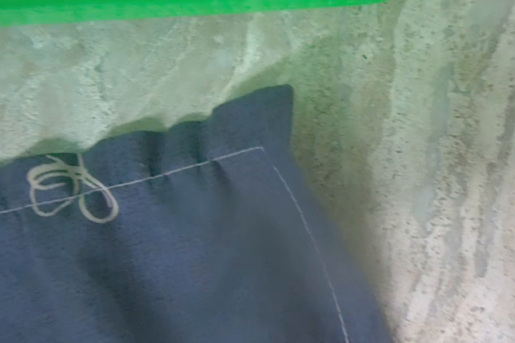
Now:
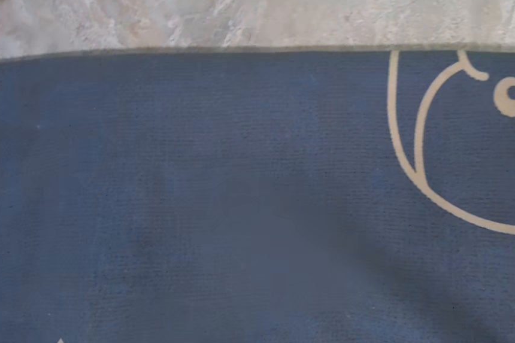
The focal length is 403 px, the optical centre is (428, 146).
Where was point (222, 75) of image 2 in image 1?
out of view
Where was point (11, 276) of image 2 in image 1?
out of view
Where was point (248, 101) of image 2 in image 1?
out of view
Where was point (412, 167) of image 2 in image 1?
out of view
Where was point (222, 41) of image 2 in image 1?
out of view
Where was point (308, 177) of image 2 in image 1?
out of view
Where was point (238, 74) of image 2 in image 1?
out of view
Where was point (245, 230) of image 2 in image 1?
out of view
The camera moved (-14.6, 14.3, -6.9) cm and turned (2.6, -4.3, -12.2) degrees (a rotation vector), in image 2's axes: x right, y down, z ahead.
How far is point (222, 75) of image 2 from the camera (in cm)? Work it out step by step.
In image 1: out of view, so can't triangulate
Depth ≈ 24.3 cm
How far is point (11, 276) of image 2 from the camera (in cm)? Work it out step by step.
In image 1: out of view, so can't triangulate
Depth ≈ 23.4 cm
